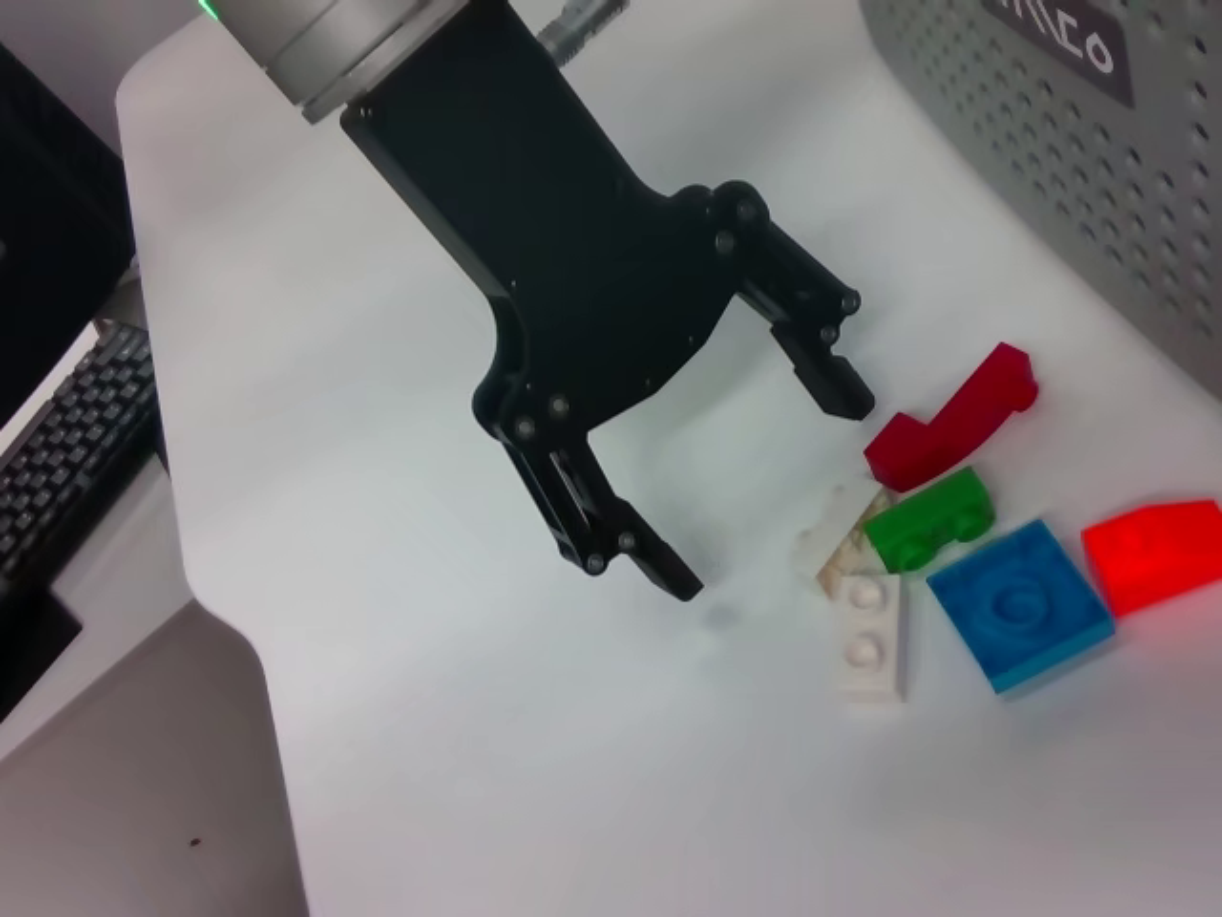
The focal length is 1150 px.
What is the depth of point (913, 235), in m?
0.364
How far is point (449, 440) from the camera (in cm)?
40.6
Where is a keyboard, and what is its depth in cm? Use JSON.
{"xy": [90, 438], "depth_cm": 82.6}
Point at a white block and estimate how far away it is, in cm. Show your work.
Position in the image: (867, 606)
Edges: (868, 575), (868, 702)
Span in the image = 702 - 575 = 127 px
Physical span ≈ 3.3 cm
Depth = focal length · physical span / span in the image = 1150 · 3.3 / 127 = 29.9 cm
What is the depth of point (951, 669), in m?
0.288
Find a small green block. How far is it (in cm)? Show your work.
Position in the image: (951, 511)
Edges: (878, 552), (988, 493)
Span in the image = √((988 - 878)² + (552 - 493)²) = 125 px
Physical span ≈ 3.1 cm
Depth = focal length · physical span / span in the image = 1150 · 3.1 / 125 = 28.5 cm
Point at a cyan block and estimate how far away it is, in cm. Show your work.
Position in the image: (1016, 597)
Edges: (990, 545), (1054, 663)
Span in the image = √((1054 - 990)² + (663 - 545)²) = 134 px
Physical span ≈ 3.2 cm
Depth = focal length · physical span / span in the image = 1150 · 3.2 / 134 = 27.5 cm
